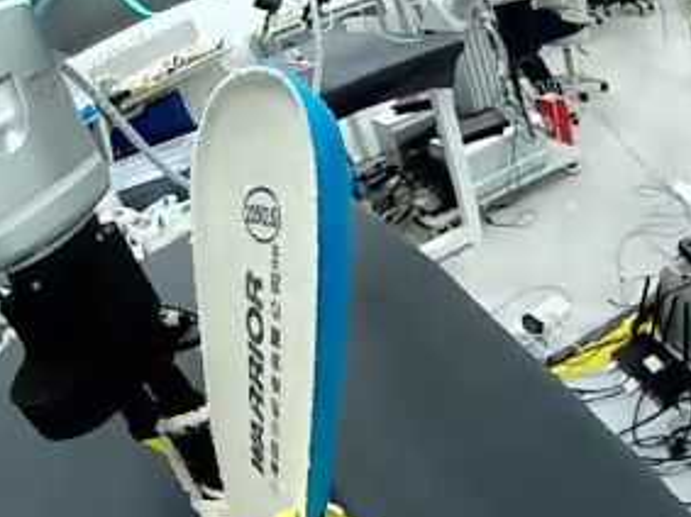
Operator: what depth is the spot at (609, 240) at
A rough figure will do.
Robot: 1.7 meters
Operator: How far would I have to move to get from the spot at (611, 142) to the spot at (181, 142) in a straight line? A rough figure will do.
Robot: 1.9 meters
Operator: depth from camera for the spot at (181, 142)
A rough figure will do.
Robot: 1.7 meters
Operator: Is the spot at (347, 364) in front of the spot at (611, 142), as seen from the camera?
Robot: yes
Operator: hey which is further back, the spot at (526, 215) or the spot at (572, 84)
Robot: the spot at (572, 84)
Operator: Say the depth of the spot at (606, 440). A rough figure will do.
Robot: 0.3 meters
